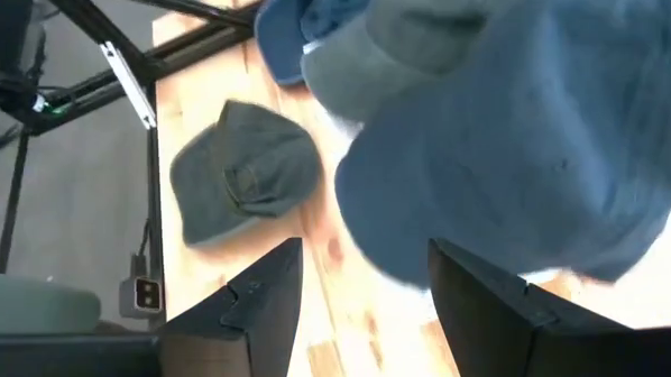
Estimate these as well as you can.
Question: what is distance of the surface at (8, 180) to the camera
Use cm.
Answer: About 208.5 centimetres.

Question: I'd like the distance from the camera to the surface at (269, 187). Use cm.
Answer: It's 51.4 centimetres away.

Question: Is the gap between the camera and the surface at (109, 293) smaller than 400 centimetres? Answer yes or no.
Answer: Yes.

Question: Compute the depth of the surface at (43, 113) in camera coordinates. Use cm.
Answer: 70.6 centimetres.

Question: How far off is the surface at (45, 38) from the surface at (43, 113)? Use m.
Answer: Close to 2.624 metres.

